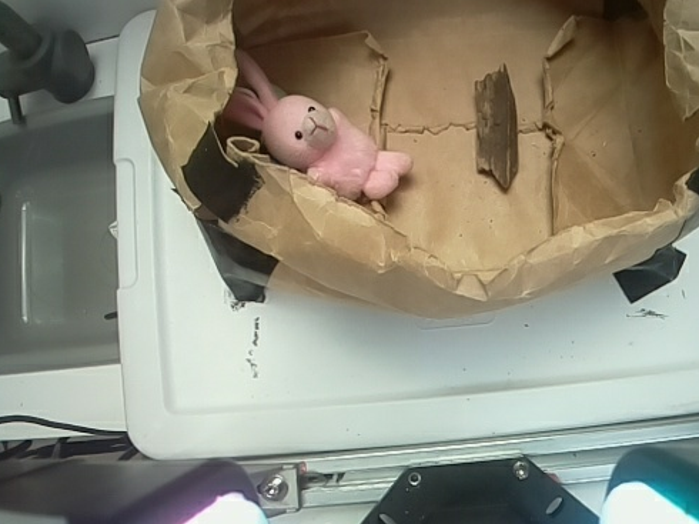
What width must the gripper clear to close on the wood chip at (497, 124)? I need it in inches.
~1.0 in
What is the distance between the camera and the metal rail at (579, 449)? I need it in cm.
~27.7 cm
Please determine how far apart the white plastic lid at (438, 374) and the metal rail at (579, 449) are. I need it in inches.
~3.7 in
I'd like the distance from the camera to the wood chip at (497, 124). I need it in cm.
~27.6 cm
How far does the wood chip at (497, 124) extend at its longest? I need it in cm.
~6.6 cm
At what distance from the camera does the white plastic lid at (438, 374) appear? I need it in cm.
~28.2 cm
